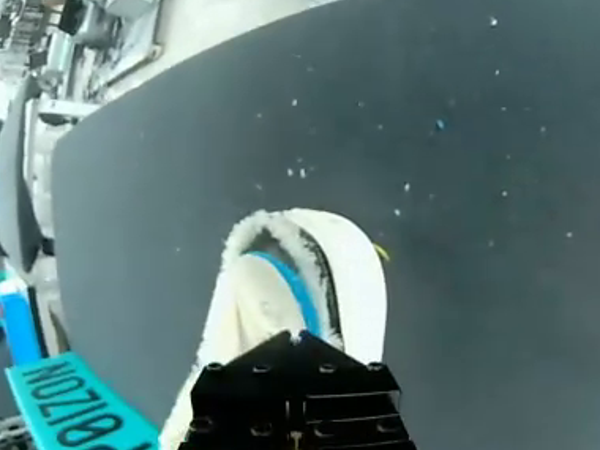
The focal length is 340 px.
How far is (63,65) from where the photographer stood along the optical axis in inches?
83.97

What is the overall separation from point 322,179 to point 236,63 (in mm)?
113

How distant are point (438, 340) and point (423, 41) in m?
0.157

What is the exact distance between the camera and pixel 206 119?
0.785 feet

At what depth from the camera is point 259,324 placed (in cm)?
13.2

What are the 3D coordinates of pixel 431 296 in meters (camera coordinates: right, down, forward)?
(0.067, 0.036, 0.158)

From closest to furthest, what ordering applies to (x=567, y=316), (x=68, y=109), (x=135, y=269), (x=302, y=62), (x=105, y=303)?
1. (x=567, y=316)
2. (x=302, y=62)
3. (x=135, y=269)
4. (x=105, y=303)
5. (x=68, y=109)

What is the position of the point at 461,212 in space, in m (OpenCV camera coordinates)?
(0.078, -0.006, 0.148)

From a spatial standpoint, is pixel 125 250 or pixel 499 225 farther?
pixel 125 250

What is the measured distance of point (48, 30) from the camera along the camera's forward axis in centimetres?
229.7

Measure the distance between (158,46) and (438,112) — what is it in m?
1.755

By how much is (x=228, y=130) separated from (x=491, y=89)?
0.172 m

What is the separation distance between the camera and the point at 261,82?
208mm

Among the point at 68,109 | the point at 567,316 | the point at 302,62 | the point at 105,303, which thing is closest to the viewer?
the point at 567,316

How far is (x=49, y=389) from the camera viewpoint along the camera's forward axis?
36.7cm

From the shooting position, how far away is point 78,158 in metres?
0.405

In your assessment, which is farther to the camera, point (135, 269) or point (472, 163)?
point (135, 269)

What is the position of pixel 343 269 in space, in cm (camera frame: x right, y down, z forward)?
(1.8, 1.8, 13.7)

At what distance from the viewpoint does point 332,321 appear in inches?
5.07

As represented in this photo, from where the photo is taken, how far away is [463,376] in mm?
150

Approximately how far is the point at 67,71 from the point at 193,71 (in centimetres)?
300.8

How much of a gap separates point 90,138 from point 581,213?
50.0 centimetres

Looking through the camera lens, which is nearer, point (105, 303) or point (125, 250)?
point (125, 250)
